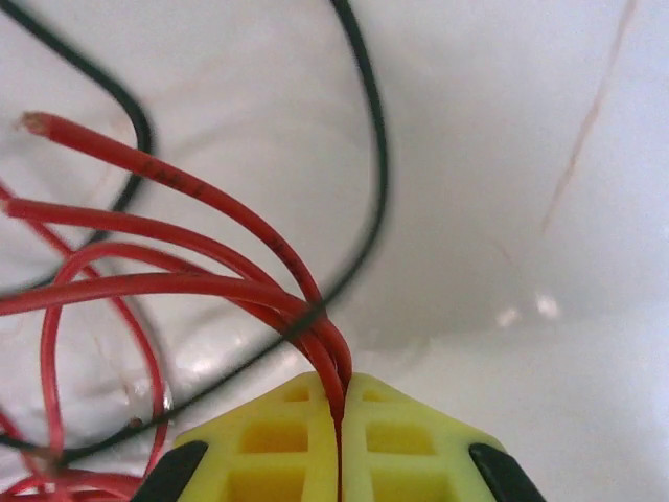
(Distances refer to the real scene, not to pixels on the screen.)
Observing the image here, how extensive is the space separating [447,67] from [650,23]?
3.9cm

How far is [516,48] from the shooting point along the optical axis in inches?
3.27

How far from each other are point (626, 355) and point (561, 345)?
1.6 cm

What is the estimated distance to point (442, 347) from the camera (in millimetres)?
105

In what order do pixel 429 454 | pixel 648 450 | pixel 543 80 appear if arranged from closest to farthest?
pixel 429 454 < pixel 543 80 < pixel 648 450

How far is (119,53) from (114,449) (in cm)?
11.5

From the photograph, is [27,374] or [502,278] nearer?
[502,278]

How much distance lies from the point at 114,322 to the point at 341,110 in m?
0.084

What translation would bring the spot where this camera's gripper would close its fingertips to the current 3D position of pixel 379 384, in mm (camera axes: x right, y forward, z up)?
(9, -8, 6)

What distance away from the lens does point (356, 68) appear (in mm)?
87

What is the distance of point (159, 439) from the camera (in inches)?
4.90

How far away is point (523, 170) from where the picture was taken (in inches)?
3.55

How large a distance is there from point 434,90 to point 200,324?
8.2 cm

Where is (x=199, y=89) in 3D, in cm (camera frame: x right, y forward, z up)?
(-3.0, 9.3, 3.7)

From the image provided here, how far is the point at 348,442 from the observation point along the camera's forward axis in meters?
0.064

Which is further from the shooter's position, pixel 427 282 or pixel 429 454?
pixel 427 282

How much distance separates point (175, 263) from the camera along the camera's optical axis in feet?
0.311

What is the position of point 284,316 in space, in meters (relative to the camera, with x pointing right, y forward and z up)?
(-0.010, 0.082, -0.013)

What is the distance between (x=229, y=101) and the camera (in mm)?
93

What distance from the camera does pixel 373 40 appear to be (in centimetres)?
8.6

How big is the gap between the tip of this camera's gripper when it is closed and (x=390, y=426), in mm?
24

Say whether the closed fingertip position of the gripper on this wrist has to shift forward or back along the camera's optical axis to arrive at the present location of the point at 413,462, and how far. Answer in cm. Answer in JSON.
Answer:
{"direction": "back", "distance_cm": 3.5}

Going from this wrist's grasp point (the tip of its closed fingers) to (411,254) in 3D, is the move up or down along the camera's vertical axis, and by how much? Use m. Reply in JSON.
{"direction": "up", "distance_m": 0.033}

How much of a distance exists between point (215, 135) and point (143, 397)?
0.080 m

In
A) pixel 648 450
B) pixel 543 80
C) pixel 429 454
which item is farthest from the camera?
pixel 648 450

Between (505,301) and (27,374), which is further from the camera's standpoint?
(27,374)

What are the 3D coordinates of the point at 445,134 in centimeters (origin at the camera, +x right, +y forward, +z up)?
(2.5, 9.0, 2.6)
